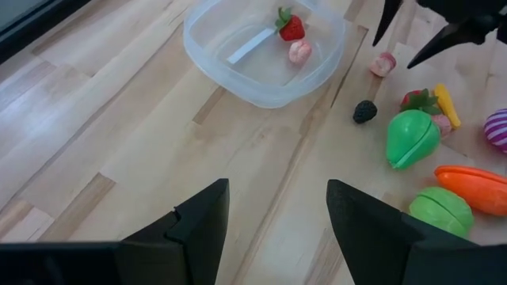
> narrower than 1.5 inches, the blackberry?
Yes.
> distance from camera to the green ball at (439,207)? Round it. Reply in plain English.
The depth is 9 inches.
